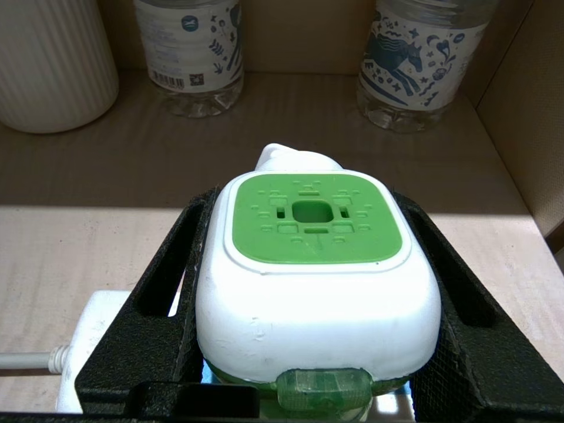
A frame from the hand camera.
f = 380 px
### What's the camera depth reading for the power strip at (90, 329)? Answer in a sentence.
Seen from the camera, the power strip at (90, 329) lies at a depth of 15.2 cm.

### Estimate depth: the spot at (81, 246). Answer in a sentence.
The distance from the camera to the spot at (81, 246) comes out to 20.4 cm.

### I need the actual distance from the spot at (237, 380) to the power strip at (90, 329), not the on-screen one. Answer in a sentence.
The straight-line distance between the spot at (237, 380) and the power strip at (90, 329) is 10.2 cm.

### What depth does the camera see the spot at (173, 392) at? Answer in a sentence.
In this image, the depth of the spot at (173, 392) is roughly 6.3 cm.

### Give me the depth of the spot at (419, 269). Answer in a sentence.
The spot at (419, 269) lies at roughly 8.2 cm from the camera.

### Depth to the spot at (237, 380), please. Answer in a sentence.
The spot at (237, 380) is at a depth of 7.7 cm.

### Which one is more distant from the lens: the spot at (437, 329) or the spot at (350, 141)? Answer in a sentence.
Of the two, the spot at (437, 329) and the spot at (350, 141), the farther is the spot at (350, 141).

